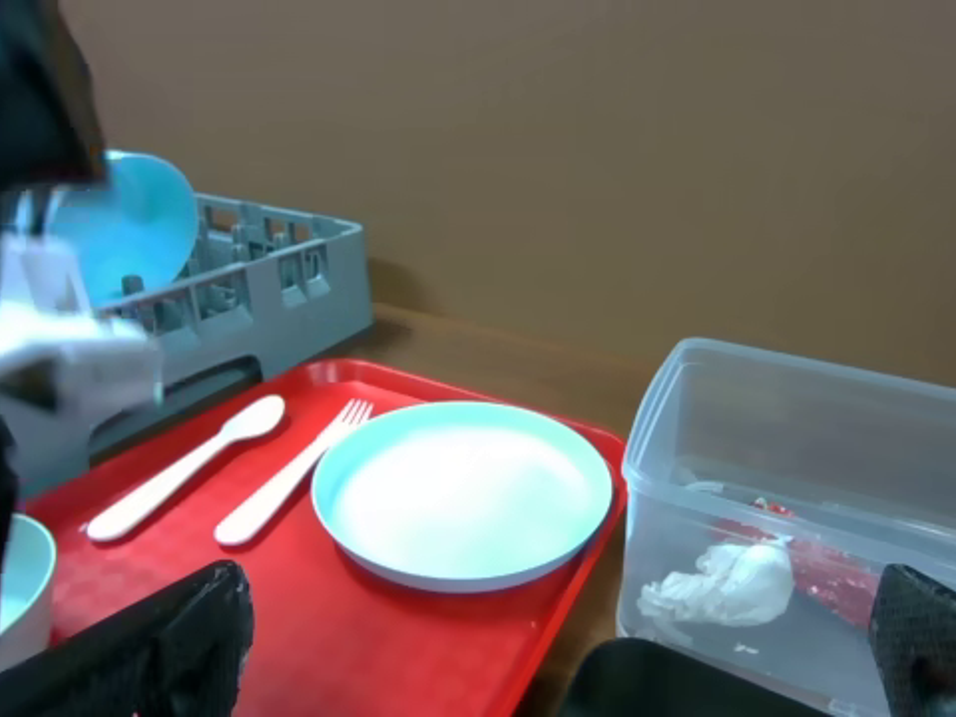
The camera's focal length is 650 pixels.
> Is the target, the red serving tray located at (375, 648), left or right of where the fingers are?
Left
> from the fingertips, is the bowl located at (30, 548) under 20 centimetres away
No
> How much reach is still needed along the approach axis to get level with the red serving tray? No need to be exact. Spell it out.
Fifteen centimetres
> how far sideways is the plate located at (463, 488) from the tool tip
No need to be exact. Spell it out.
Seven centimetres left
